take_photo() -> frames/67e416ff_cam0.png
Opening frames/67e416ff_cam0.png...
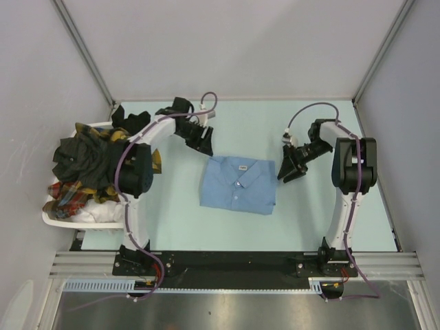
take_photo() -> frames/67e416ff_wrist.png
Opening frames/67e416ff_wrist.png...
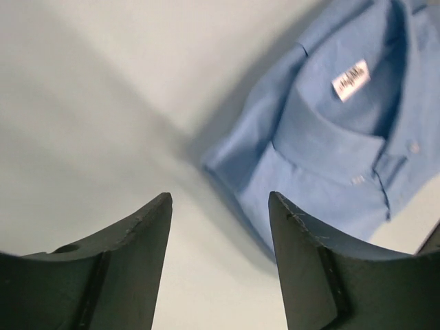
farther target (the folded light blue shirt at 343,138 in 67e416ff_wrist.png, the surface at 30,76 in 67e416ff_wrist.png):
folded light blue shirt at 343,138 in 67e416ff_wrist.png
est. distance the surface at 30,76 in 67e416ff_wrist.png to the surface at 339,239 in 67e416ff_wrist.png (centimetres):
17.5
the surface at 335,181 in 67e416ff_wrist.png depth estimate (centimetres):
24.4
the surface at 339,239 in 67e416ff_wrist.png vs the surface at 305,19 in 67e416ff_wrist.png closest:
surface at 339,239 in 67e416ff_wrist.png
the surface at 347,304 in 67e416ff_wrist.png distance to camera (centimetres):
6.2
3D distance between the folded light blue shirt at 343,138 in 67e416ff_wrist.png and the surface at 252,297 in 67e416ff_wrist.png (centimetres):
17.6
